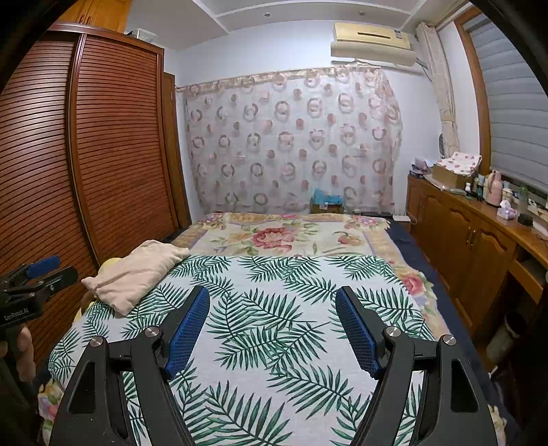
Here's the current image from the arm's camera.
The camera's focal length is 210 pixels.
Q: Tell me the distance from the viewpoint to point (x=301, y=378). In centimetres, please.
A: 23.2 centimetres
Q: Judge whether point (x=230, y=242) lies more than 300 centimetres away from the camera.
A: No
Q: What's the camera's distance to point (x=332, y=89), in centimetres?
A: 166.2 centimetres
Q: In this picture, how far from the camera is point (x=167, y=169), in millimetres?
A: 1296 millimetres
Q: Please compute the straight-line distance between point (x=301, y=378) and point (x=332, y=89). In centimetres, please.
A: 219.8 centimetres
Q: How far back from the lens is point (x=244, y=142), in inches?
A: 80.4 inches
